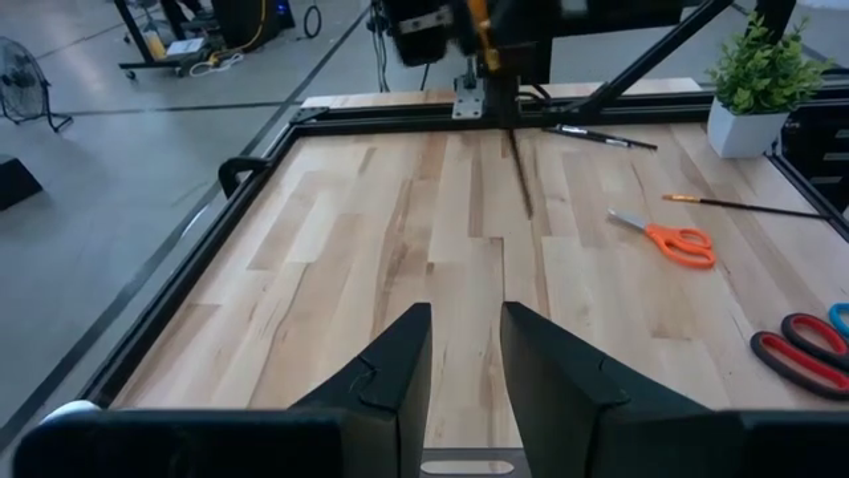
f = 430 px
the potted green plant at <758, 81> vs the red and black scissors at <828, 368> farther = The potted green plant
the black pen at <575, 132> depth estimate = 26.9 inches
